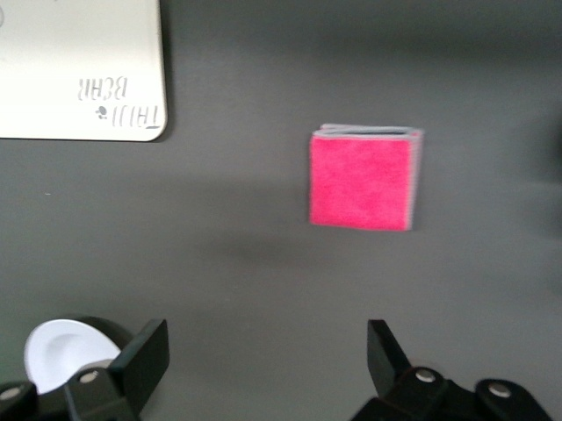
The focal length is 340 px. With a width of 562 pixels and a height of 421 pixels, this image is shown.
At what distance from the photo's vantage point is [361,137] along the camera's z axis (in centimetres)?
39.4

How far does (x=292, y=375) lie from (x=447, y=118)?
0.414 metres

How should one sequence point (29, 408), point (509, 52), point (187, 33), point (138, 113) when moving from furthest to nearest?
point (138, 113) → point (187, 33) → point (509, 52) → point (29, 408)

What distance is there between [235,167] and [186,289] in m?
0.209

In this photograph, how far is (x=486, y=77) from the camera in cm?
36.3

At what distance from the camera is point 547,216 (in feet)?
1.248

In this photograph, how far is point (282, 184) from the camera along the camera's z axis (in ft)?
1.460

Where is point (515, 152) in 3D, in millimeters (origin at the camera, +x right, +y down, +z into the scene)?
(256, -66, 373)

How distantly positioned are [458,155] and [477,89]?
7.3cm

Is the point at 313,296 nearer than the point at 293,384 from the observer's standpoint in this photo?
Yes

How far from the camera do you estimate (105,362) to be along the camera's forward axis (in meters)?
0.588

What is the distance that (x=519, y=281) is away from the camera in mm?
403

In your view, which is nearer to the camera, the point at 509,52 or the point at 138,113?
the point at 509,52

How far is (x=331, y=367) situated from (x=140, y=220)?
1.177ft

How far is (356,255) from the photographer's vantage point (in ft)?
1.456

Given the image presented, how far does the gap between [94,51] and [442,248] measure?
1.740 feet

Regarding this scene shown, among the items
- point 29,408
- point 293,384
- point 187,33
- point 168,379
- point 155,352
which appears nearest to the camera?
point 29,408

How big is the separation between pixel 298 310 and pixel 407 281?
156 millimetres

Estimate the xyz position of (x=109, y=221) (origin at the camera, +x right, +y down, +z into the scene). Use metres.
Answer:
(-0.273, 0.015, 0.527)

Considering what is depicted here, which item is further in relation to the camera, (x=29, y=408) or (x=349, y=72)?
(x=349, y=72)

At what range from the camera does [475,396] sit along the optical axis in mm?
99

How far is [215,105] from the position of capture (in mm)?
442

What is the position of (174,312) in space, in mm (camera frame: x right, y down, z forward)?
(-175, 161, 538)
